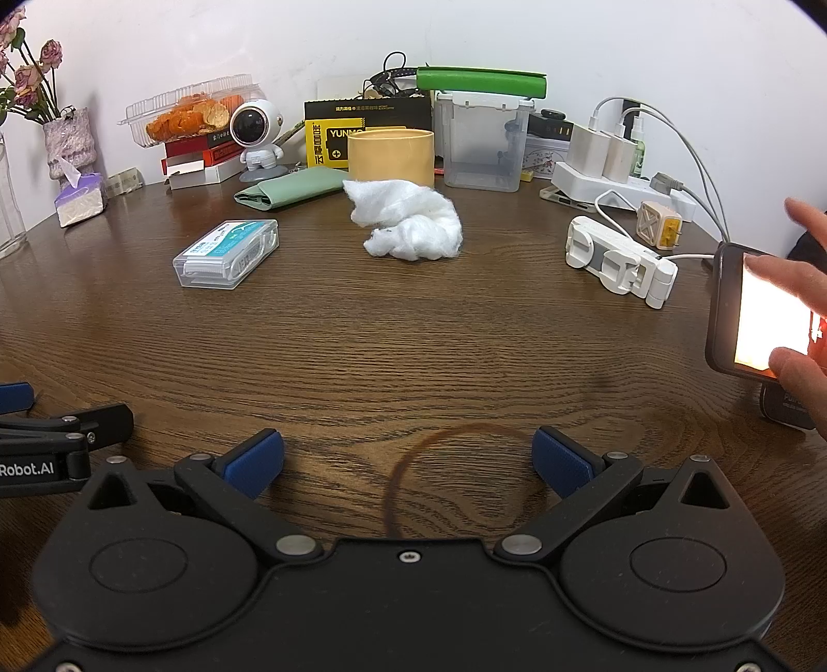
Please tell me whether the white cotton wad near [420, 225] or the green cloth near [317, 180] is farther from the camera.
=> The green cloth is farther.
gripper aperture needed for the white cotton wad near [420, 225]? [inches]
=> Just about 3.3 in.
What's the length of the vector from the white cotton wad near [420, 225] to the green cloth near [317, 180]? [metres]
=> Close to 0.229 m.
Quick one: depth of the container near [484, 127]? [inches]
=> Depth: 15.8 in.
